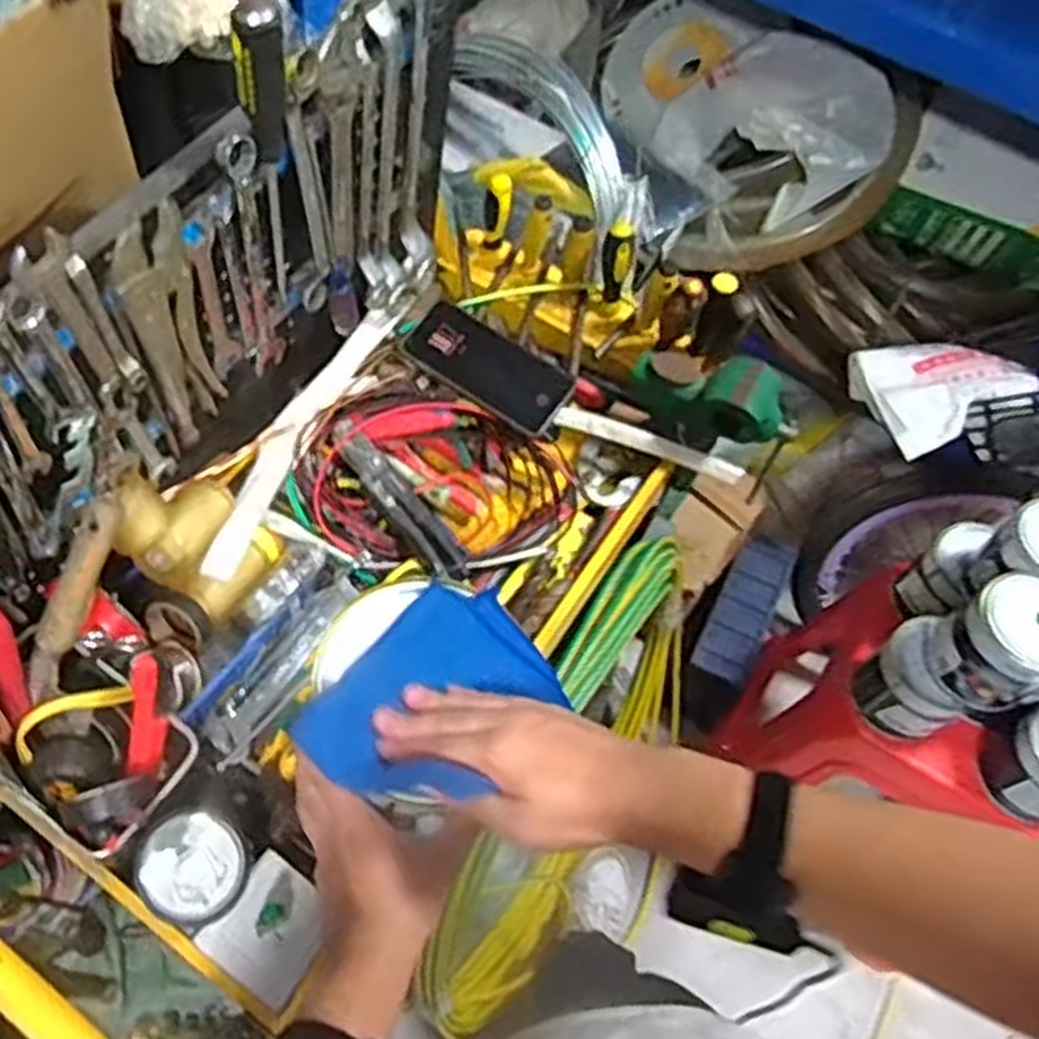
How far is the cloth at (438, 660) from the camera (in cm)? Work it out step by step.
Edges: (331, 783), (508, 612)
Physical size ≈ 15.6 cm
Size in pixels = √((508 - 331)² + (783 - 612)²) = 246 px
Focal length ≈ 930 px
Distance = focal length · physical size / size in pixels = 930 · 15.6 / 246 = 59.0 cm
